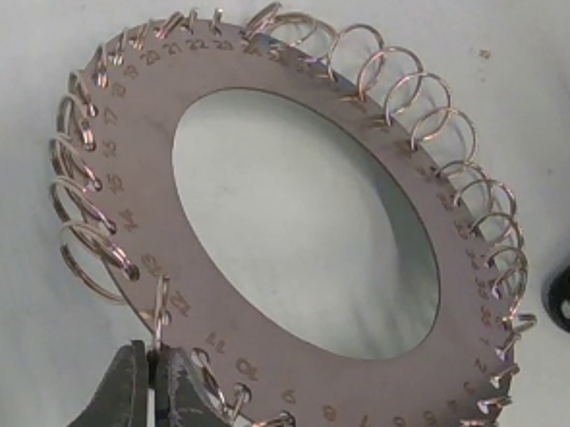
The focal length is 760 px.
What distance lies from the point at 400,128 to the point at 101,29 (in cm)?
10.1

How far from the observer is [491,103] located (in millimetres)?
275

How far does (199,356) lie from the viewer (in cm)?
16.2

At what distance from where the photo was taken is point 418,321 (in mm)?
240

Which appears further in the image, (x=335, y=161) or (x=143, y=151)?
(x=335, y=161)

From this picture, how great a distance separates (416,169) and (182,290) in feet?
0.349

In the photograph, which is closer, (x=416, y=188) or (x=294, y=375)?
(x=294, y=375)

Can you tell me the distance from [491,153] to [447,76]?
3.1 cm

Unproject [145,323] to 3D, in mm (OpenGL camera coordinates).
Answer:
(-30, -24, -159)

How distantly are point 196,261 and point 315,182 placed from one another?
0.259 feet

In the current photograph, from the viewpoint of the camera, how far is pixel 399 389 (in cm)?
18.7

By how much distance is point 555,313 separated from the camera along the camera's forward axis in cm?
25.3

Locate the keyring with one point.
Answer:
(138, 186)

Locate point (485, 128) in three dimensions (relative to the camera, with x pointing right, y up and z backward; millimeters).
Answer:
(66, 28, -271)

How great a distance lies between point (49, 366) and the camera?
20.1cm

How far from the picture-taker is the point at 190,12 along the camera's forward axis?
0.827 feet

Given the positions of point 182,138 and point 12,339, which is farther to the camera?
point 182,138

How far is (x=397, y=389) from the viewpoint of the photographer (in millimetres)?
187
